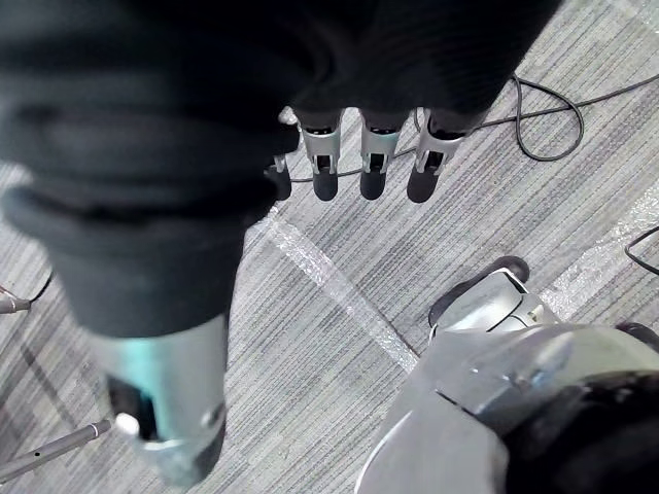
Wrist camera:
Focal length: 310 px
nearest to cam (pixel (x=238, y=220)|pixel (x=571, y=460)) ... pixel (x=238, y=220)
distance camera to pixel (x=150, y=45) (cm) ... 3.9
pixel (x=337, y=258) z-depth (cm) ... 61.2
pixel (x=54, y=121) depth (from camera) (cm) ... 4.1
